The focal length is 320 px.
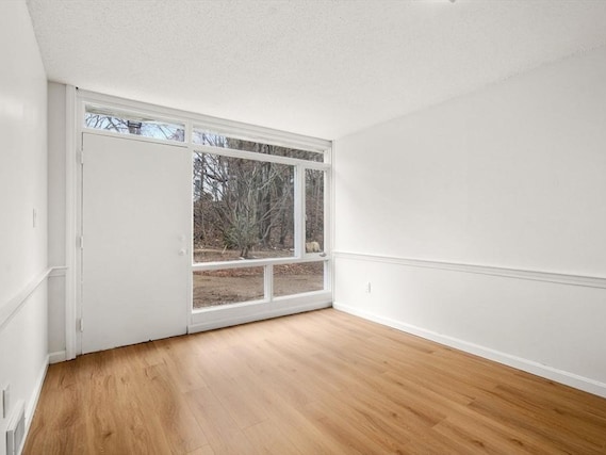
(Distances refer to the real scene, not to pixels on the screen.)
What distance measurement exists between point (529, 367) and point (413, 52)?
8.78ft

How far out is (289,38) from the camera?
2.21 meters

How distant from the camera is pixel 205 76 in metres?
2.75

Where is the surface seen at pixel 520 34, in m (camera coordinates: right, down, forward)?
(1.47, -1.30, 2.12)

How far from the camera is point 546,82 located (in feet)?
8.22

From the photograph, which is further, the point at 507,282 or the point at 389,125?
the point at 389,125

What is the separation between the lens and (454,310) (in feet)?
10.4

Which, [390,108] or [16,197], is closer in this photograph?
[16,197]

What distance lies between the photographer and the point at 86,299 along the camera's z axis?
10.2 ft

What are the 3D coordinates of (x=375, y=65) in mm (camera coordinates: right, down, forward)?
(579, -1287, 2533)

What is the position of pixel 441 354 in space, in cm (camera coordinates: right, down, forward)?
(132, 120, 300)

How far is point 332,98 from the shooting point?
320cm

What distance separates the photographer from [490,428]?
1.89m

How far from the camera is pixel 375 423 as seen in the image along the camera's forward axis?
1963 millimetres

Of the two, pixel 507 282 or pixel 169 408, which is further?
pixel 507 282

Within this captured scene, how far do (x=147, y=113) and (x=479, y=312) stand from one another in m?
3.87

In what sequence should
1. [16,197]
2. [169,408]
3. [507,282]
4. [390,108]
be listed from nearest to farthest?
[16,197] → [169,408] → [507,282] → [390,108]

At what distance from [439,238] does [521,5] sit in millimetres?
2045

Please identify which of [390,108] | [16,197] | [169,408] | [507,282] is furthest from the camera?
[390,108]

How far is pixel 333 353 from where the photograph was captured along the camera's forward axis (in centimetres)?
306

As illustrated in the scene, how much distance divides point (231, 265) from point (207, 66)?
2204mm

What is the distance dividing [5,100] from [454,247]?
3430mm

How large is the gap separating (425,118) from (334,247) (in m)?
2.14
